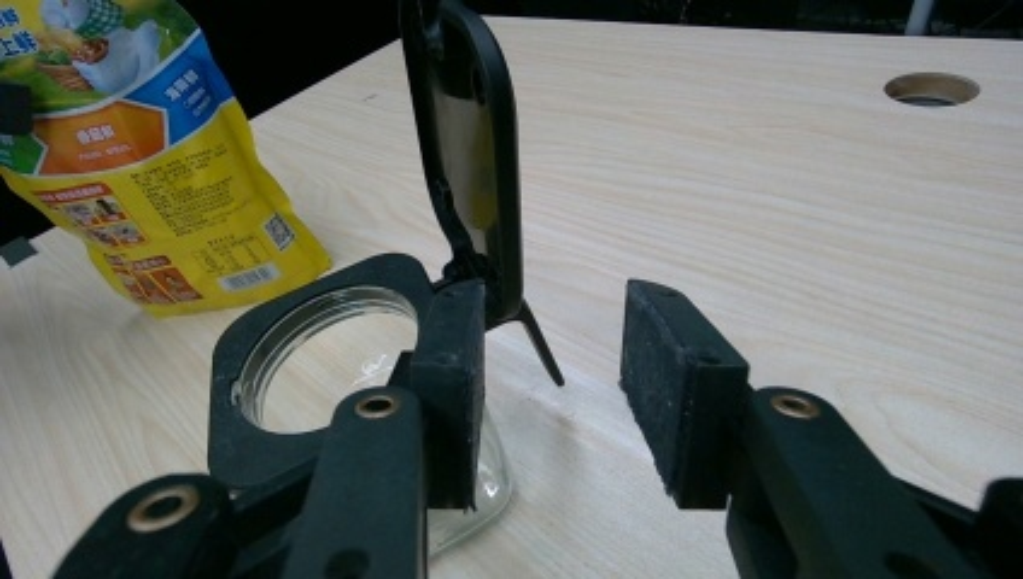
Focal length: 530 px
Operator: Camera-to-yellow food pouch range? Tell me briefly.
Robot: 248mm.
